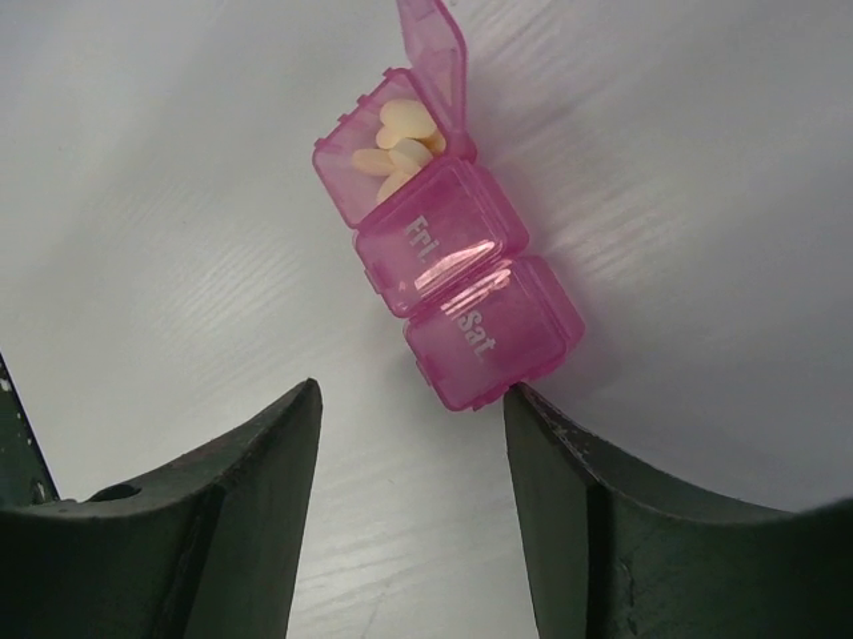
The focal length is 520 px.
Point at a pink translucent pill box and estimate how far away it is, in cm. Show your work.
Pixel: (493, 325)
Opposite edges: (380, 84), (508, 386)
Size in the image = sqrt((508 - 380)^2 + (386 - 84)^2) = 328 px
Actual size ≈ 8.5 cm
Distance from the camera = focal length * actual size / size in the image = 520 * 8.5 / 328 = 13.5 cm
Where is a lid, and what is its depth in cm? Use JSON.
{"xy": [433, 40], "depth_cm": 14.7}
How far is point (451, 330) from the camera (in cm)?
13.5
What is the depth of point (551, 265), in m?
0.14
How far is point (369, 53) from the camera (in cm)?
15.9
